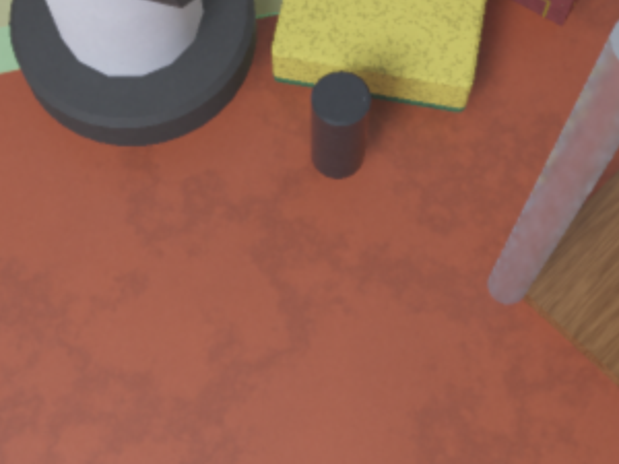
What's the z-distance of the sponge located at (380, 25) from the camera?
664 mm.
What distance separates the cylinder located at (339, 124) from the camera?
603 mm.
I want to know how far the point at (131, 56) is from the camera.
635 mm.
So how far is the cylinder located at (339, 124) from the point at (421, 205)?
91 mm.
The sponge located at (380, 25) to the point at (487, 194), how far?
106 mm.
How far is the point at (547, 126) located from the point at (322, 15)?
136 mm.
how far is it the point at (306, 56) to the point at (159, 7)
93 mm.
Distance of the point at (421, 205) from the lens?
674 mm.
